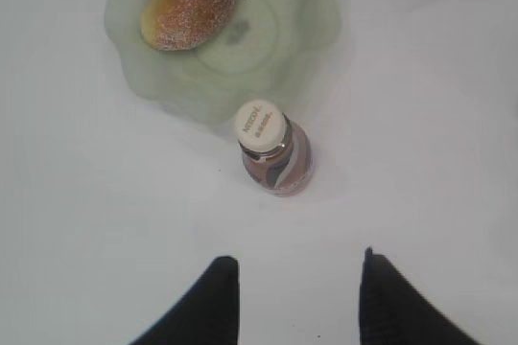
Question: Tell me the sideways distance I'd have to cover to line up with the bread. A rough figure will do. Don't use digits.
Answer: left: four inches

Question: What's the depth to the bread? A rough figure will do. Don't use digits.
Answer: seventeen inches

